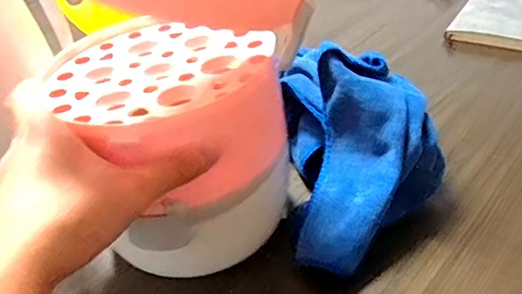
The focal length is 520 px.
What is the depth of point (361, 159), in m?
0.377
